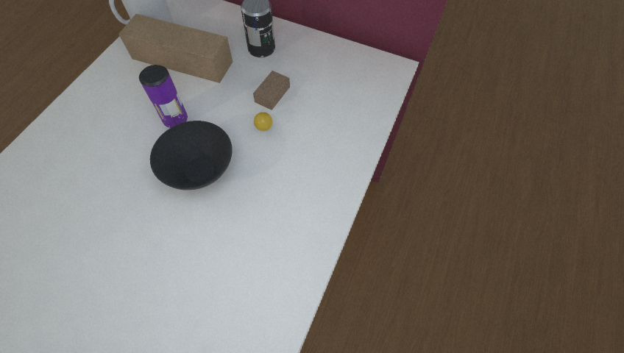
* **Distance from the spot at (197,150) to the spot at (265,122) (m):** 0.146 meters
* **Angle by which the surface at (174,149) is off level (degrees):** 52°
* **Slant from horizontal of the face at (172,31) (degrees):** 0°
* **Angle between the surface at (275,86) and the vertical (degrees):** 90°
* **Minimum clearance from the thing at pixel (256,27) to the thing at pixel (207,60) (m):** 0.046 meters
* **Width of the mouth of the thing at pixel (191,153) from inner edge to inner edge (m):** 0.143 meters
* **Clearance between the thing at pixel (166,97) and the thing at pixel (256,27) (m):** 0.215 meters
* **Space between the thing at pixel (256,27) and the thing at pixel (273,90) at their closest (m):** 0.071 meters
